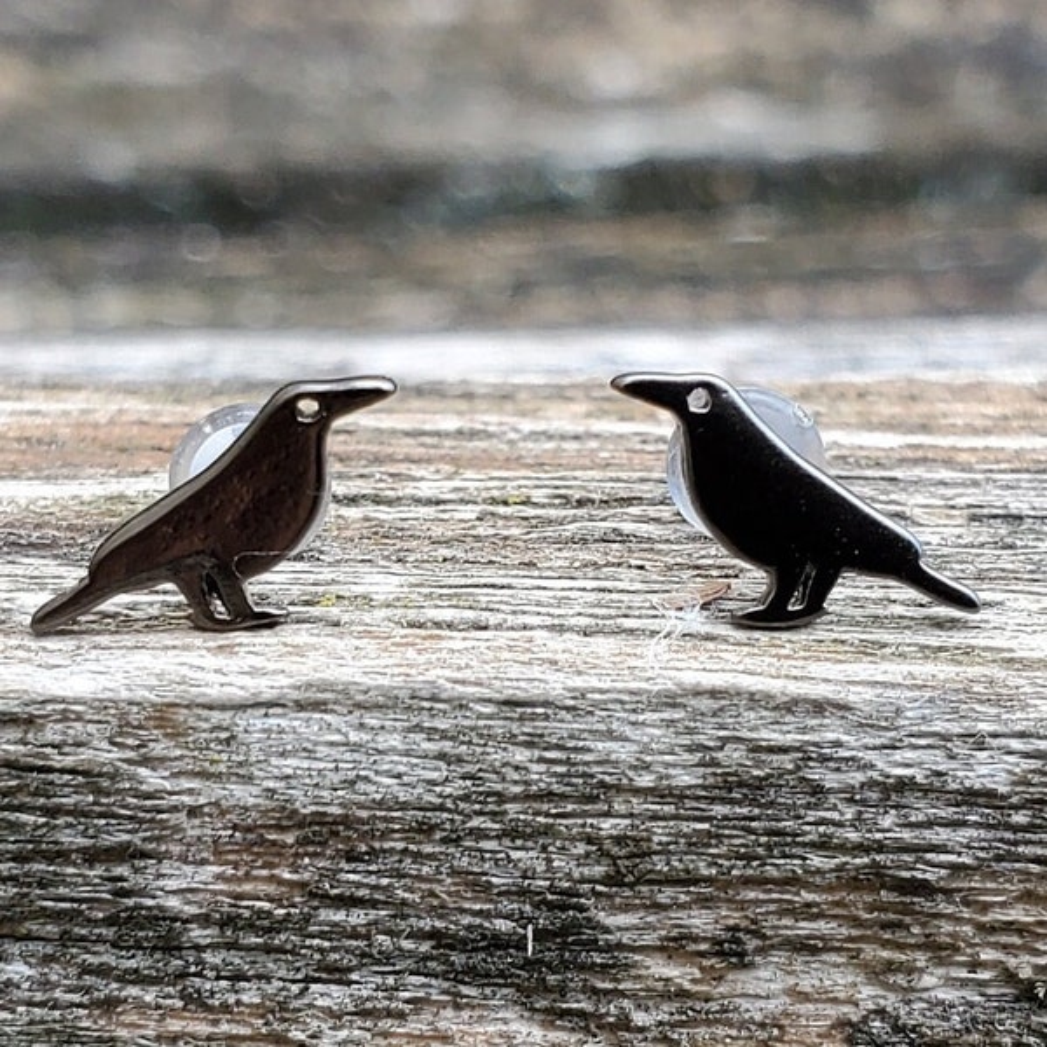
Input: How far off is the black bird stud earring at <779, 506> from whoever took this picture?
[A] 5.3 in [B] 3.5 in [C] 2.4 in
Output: [C] 2.4 in
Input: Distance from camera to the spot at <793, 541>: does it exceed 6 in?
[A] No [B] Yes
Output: [A] No
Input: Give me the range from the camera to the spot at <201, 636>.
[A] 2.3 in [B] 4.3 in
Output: [A] 2.3 in
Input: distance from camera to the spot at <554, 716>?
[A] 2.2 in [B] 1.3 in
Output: [A] 2.2 in
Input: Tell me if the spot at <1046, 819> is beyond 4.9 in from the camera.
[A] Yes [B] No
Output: [B] No
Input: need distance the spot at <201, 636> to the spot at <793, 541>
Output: 0.8 in.
